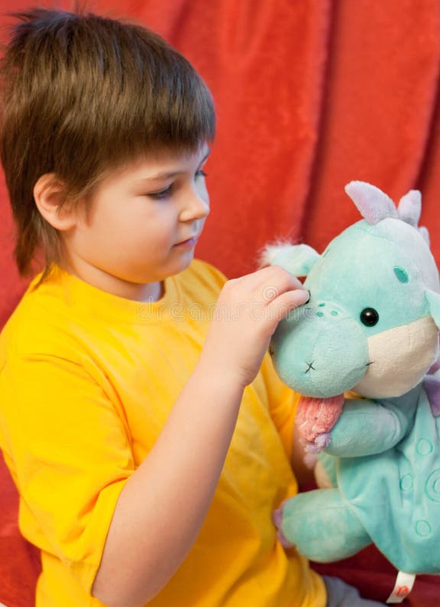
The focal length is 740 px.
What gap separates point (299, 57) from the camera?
119cm

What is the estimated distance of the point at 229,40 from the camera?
1.19 meters

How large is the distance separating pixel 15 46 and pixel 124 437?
434 millimetres

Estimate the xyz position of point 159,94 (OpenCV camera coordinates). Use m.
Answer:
(-0.06, -0.21, 0.75)

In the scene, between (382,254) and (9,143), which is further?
(9,143)

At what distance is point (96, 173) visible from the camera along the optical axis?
0.74 metres

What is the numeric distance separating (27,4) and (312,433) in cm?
82

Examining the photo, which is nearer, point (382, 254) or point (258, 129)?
point (382, 254)

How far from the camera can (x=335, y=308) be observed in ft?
2.08

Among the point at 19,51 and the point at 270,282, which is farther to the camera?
the point at 19,51

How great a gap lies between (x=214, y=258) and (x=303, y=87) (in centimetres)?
31

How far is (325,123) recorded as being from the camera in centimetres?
120

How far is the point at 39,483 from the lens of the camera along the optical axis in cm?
69

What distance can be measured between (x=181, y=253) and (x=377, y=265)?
24 cm

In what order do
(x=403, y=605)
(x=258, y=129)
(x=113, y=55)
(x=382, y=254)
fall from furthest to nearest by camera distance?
(x=258, y=129) > (x=403, y=605) > (x=113, y=55) > (x=382, y=254)

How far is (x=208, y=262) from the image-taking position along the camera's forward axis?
1.17 m

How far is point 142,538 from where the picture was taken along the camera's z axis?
65 cm

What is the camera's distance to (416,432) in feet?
2.33

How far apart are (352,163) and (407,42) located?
0.21 metres

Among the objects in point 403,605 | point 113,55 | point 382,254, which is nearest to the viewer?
point 382,254

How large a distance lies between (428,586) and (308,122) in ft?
2.31

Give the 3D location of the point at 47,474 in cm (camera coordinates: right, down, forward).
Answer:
(-16, 16, 69)

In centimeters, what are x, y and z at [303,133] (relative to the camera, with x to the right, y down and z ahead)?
(13, -27, 117)
